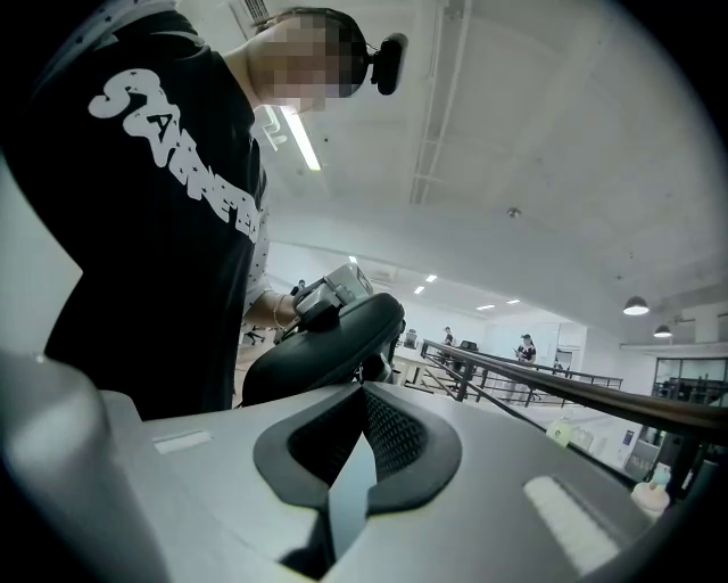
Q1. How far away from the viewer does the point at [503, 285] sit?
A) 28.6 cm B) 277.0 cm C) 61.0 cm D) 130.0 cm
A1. B

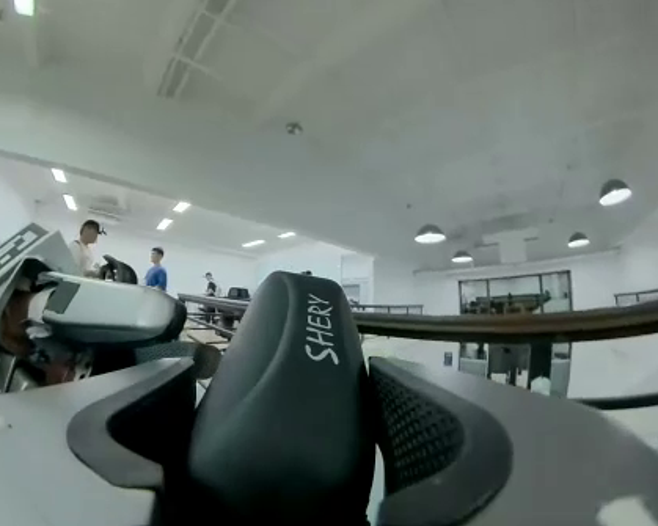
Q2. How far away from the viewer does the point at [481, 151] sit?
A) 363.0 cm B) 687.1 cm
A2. A

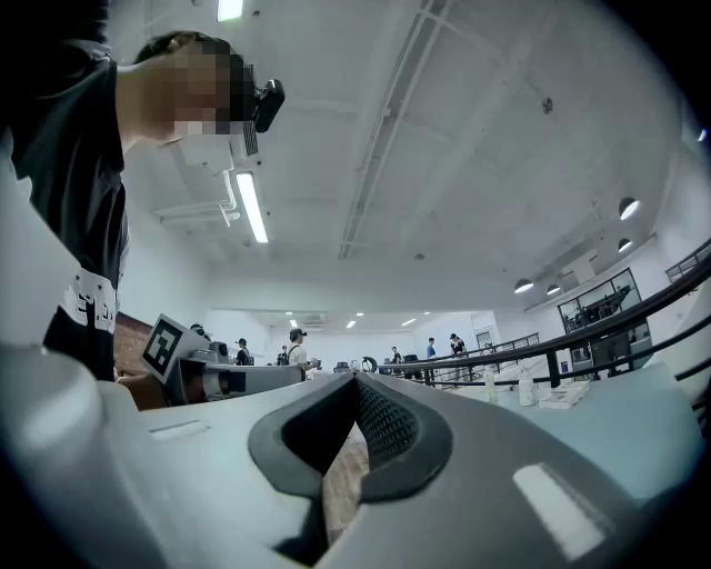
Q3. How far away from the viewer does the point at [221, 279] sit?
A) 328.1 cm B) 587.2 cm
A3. A

